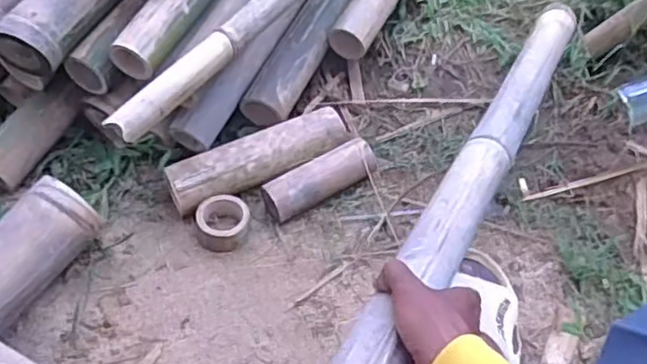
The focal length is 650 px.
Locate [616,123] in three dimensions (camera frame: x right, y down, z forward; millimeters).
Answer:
(408, -82, 909)

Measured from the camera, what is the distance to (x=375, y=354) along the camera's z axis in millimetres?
485

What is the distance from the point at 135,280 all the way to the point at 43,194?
14.4 cm

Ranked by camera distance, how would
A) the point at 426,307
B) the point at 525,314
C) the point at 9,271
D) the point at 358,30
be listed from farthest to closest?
1. the point at 358,30
2. the point at 525,314
3. the point at 9,271
4. the point at 426,307

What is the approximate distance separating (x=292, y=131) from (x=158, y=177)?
0.185 meters

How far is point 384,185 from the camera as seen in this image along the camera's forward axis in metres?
0.863

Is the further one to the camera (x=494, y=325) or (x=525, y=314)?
(x=525, y=314)

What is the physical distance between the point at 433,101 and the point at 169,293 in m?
0.460

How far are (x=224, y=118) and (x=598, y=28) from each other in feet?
1.773

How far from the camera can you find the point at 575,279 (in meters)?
0.786

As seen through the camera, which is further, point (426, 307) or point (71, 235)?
point (71, 235)

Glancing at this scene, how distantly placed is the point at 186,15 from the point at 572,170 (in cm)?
54.4

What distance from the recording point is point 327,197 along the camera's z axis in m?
0.821

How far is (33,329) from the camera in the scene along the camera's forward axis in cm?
71.6

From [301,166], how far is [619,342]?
44.1cm

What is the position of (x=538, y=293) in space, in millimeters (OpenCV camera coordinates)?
(256, 133, 777)

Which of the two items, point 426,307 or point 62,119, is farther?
point 62,119

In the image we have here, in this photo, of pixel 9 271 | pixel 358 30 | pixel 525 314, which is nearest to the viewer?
pixel 9 271

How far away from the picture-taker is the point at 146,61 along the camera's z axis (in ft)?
2.489

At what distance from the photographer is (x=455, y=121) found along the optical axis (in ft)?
3.041

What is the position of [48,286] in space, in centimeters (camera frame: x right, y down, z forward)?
(-30.9, 11.7, 72.8)

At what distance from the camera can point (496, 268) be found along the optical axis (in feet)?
2.503

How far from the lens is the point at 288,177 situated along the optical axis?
809 mm
